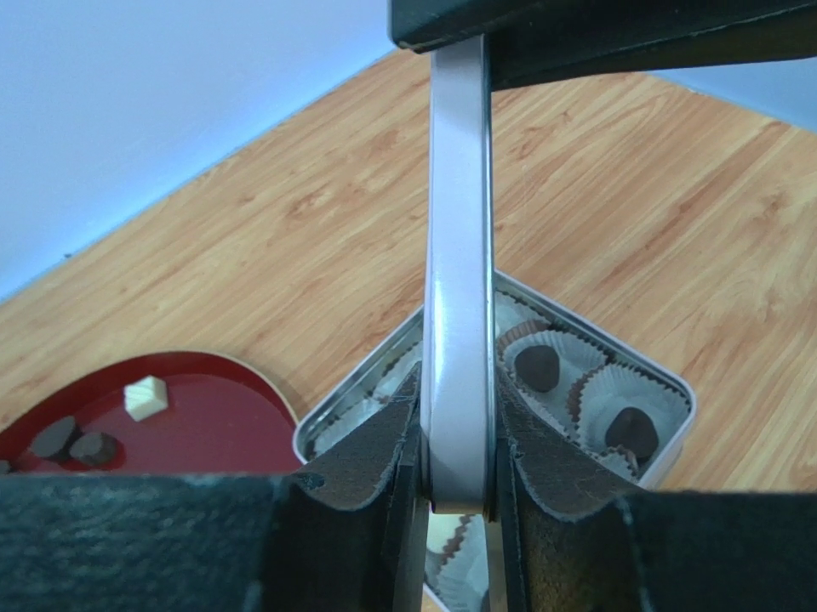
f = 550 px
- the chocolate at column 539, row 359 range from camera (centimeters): 37.8
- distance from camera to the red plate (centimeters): 41.6
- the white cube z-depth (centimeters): 43.0
